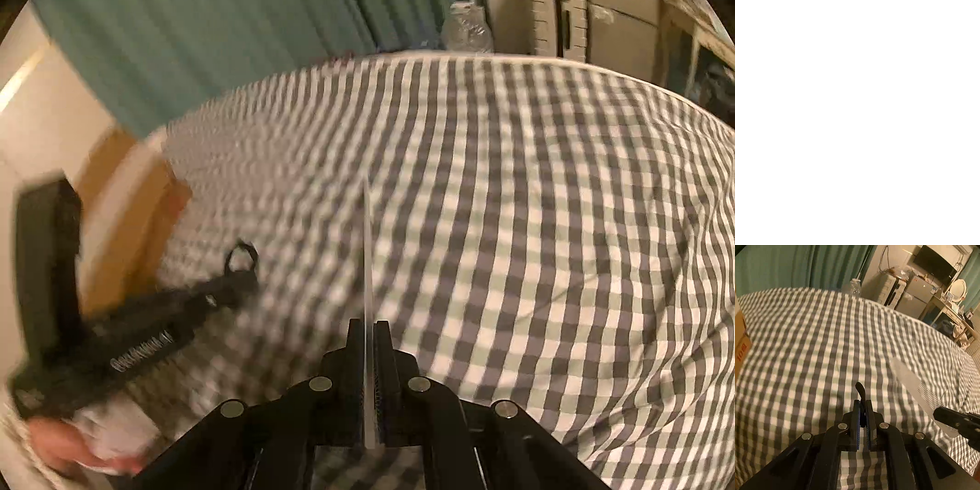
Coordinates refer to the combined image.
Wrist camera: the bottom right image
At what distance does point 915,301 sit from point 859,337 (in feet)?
4.910

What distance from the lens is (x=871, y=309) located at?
0.242 metres

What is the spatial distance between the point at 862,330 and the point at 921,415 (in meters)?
0.174

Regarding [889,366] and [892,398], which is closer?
[892,398]

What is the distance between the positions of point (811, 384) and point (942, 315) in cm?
183.9

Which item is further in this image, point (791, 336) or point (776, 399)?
point (791, 336)

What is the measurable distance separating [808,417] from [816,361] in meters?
0.073

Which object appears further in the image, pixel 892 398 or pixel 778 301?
pixel 778 301

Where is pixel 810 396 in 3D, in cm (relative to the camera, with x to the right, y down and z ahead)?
(-5.5, 3.3, 12.2)

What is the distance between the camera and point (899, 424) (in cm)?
13.0

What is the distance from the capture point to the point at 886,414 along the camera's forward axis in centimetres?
13.5

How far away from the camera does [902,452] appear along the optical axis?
0.046 metres

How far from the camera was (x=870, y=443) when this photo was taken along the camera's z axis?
0.063 meters

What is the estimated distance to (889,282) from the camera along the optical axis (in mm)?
1042

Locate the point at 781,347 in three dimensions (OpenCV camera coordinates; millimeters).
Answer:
(-112, -31, 143)

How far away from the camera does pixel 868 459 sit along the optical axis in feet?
0.322

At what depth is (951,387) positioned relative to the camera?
0.202 metres
